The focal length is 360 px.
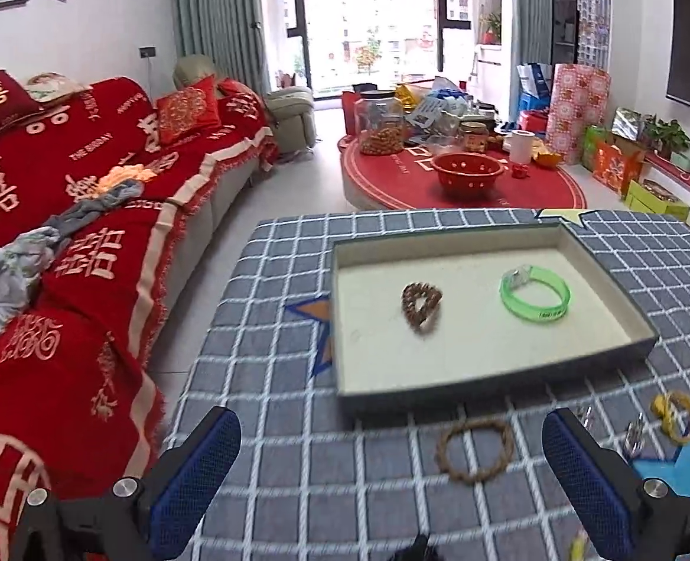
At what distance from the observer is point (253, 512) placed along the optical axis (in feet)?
0.68

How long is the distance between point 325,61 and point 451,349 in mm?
4665

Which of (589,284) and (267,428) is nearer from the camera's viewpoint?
(267,428)

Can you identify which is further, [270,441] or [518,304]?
[518,304]

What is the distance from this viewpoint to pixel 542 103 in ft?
8.28

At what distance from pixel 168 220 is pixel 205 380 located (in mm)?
880

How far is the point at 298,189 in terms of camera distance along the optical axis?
7.040ft

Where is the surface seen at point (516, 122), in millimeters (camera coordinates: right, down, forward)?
(1566, -1530, 2947)

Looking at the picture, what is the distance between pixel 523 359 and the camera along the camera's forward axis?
0.28 m

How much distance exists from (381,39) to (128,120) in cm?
342.6

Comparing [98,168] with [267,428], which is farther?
[98,168]

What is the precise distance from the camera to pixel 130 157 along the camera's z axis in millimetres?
1498

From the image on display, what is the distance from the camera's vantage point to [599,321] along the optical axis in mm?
300

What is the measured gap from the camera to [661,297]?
315 mm

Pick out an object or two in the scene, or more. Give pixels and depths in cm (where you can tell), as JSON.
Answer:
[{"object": "brown bead bracelet", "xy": [421, 305]}, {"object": "red sofa", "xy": [47, 162]}, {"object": "green bangle", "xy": [536, 294]}, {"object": "grey checked tablecloth", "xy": [293, 279], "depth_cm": 41.9}, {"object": "tray", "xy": [491, 377], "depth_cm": 23.6}]

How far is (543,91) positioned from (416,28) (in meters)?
2.13

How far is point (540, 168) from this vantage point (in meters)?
0.98

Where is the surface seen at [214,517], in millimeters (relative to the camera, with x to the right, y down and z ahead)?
(-98, 162, 205)
